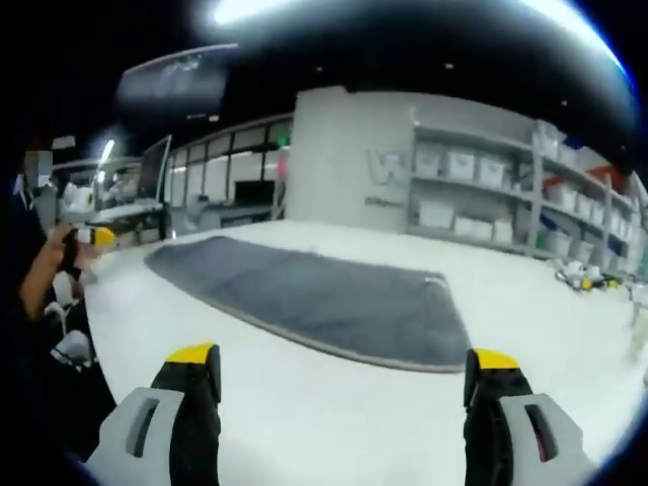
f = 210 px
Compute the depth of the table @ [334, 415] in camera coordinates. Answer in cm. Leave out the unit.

13.0

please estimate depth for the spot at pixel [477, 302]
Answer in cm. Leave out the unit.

33.8

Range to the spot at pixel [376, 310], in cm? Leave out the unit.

30.0

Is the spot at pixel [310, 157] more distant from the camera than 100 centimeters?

yep

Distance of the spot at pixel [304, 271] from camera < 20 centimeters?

nope

